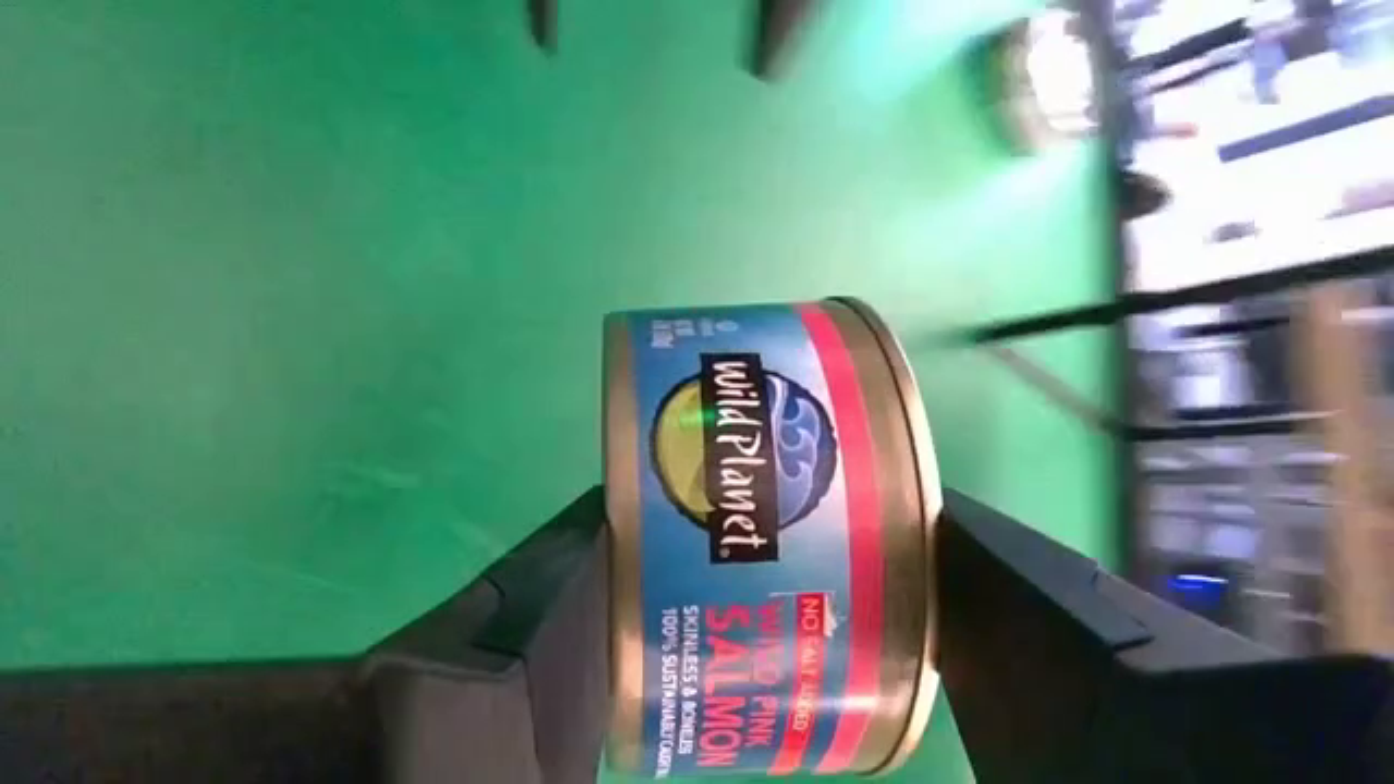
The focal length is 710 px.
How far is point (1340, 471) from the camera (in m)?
0.26
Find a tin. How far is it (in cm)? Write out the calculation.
Pixel: (772, 471)
Edge pixels: (612, 539), (927, 535)
Apparent size = √((927 − 612)² + (539 − 535)²) = 315 px
Real size ≈ 4.0 cm
Distance = focal length × real size / apparent size = 710 × 4.0 / 315 = 9.0 cm
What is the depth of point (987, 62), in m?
0.42
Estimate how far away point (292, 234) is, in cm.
14.9
